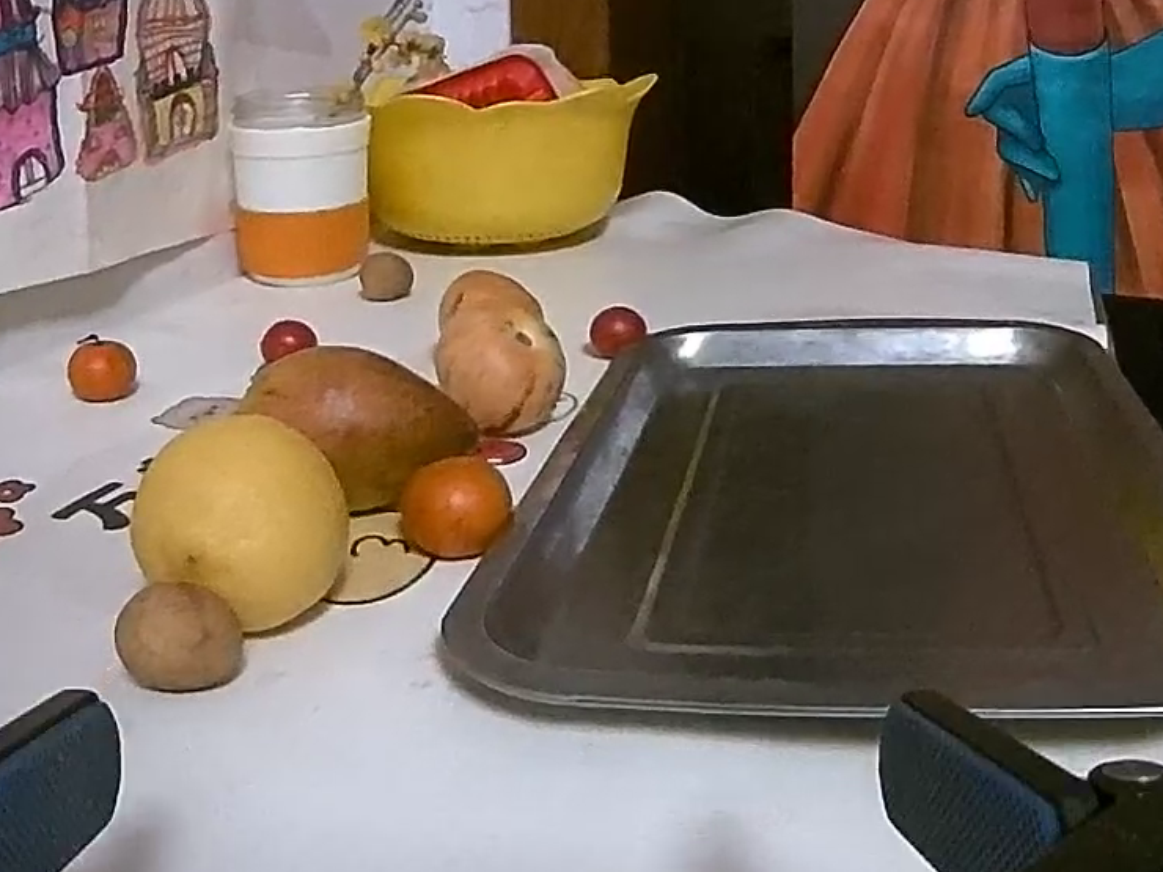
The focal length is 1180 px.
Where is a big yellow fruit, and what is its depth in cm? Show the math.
Position in the image: (236, 501)
Edge pixels: (149, 467), (341, 568)
Apparent size = sqrt((341 - 149)**2 + (568 - 467)**2) = 217 px
Actual size ~ 5.5 cm
Distance from the camera = focal length * actual size / apparent size = 1180 * 5.5 / 217 = 29.9 cm
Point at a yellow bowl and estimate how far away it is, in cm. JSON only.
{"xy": [516, 168], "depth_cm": 69.3}
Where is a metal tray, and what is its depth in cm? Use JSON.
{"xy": [796, 516], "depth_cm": 35.9}
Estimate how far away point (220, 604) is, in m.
0.27
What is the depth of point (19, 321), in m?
0.54
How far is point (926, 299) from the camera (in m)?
0.61
